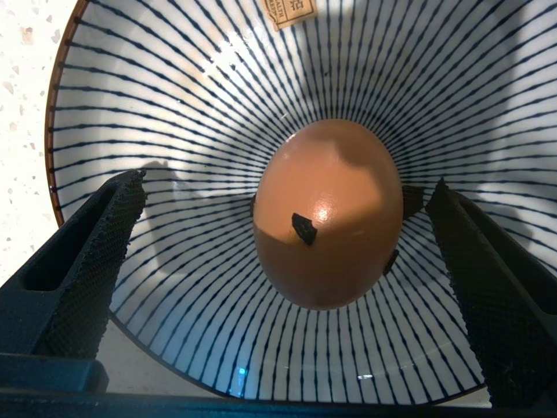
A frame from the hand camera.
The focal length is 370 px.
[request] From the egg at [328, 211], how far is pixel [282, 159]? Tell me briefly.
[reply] Best guess: 19 millimetres.
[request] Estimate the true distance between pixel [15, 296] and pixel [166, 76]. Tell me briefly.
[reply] Best guess: 78 millimetres.
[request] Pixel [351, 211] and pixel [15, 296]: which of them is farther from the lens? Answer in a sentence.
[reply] Pixel [351, 211] is the farther one.
